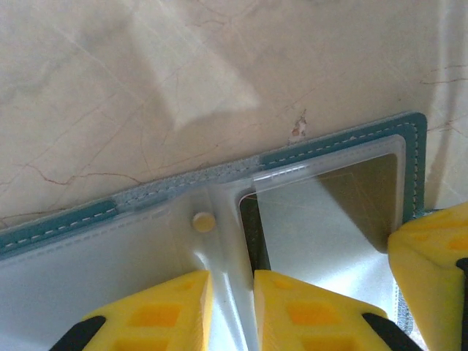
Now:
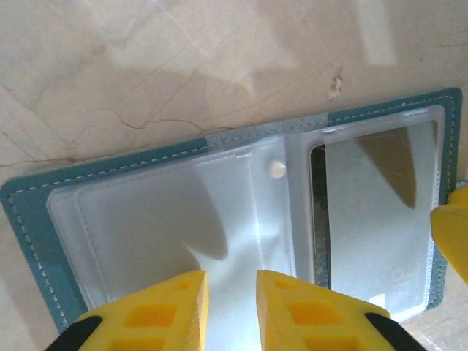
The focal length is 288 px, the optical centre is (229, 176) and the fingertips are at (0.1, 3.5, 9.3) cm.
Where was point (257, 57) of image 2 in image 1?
[203, 101]
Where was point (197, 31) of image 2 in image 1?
[128, 74]
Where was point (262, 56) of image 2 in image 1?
[209, 100]
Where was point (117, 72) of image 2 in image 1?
[32, 123]
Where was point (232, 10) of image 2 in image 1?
[170, 49]
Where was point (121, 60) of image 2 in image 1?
[35, 109]
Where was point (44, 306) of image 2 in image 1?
out of view
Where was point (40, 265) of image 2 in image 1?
out of view
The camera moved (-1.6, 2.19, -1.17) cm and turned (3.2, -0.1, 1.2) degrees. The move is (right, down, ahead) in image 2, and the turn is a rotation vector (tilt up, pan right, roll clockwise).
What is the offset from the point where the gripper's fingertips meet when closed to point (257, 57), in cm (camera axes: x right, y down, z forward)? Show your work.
Match in image 1: (203, 101)
Lens distortion: small
With the camera's turn undone = (203, 101) rotated by (-3.2, 0.1, -1.2) degrees = (202, 119)
Shift in y = 119 − 57 = 62 px
Pixels from centre = 119 − 176 = -57 px
Depth = (focal length × move down − pixels from centre × move ahead) / shift = (288 × 2.19 − (-57) × (-1.17)) / 62 = (630.72 − 66.69) / 62 = 564.03 / 62 = 9.1 cm
Right of the camera = (x − centre x) × depth / focal length = (257 − 229) × 9.1 / 288 = 0.9 cm
Down from the camera = (y − centre y) × depth / focal length = (57 − 176) × 9.1 / 288 = -3.8 cm
Offset = (right, down, depth) − fingertips = (0.9, -3.8, 9.1) − (0.1, 3.5, 9.3) = (0.8, -7.3, -0.2) cm
Between the fingers? no
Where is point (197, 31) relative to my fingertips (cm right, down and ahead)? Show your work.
Match in image 1: (128, 74)
Lens distortion: small
With the camera's turn undone = (128, 74) rotated by (-3.2, 0.1, -1.2) degrees = (128, 94)
Shift in x = 128 − 197 = -69 px
Pixels from centre = 128 − 229 = -101 px
Depth = (focal length × move right − pixels from centre × move ahead) / shift = (288 × (-1.6) − (-101) × (-1.17)) / (-69) = (-460.8 − 118.17) / (-69) = -578.97 / (-69) = 8.4 cm
Right of the camera = (x − centre x) × depth / focal length = (197 − 229) × 8.4 / 288 = -0.9 cm
Down from the camera = (y − centre y) × depth / focal length = (31 − 176) × 8.4 / 288 = -4.2 cm
Offset = (right, down, depth) − fingertips = (-0.9, -4.2, 8.4) − (0.1, 3.5, 9.3) = (-1.0, -7.7, -0.9) cm
Between the fingers? no
